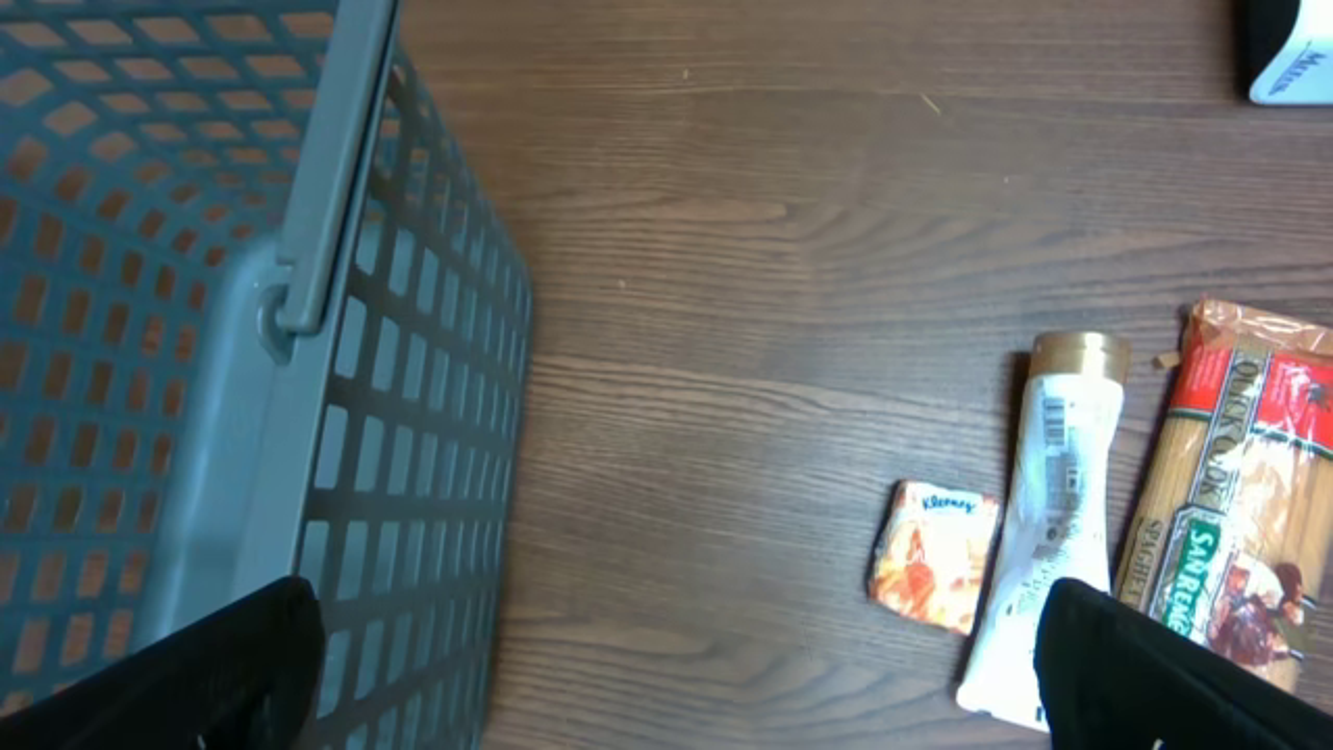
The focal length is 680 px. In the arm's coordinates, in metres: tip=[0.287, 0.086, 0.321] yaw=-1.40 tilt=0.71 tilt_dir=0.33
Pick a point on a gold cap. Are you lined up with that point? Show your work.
Gold cap: pixel (1075, 353)
Where the gripper would land, going straight down: (740, 560)
Offset right in the picture ≈ 0.184 m
Offset up in the picture ≈ 0.111 m
Picture right, in the arm's axes = (cos(yaw), sin(yaw)) = (cos(-1.40), sin(-1.40)) = (0.170, -0.985)
Picture up, in the arm's axes = (-sin(yaw), cos(yaw)) = (0.985, 0.170)
Move = offset right * picture right + offset up * picture up = 0.184 * (0.170, -0.985) + 0.111 * (0.985, 0.170) = (0.141, -0.162) m
Target = tip + move = (0.287, 0.086) + (0.141, -0.162) = (0.428, -0.076) m
Length of the move = sqrt(0.141^2 + (-0.162)^2) = 0.215 m
Lined up (within 0.02 m)? 0.215 >= 0.02, so no
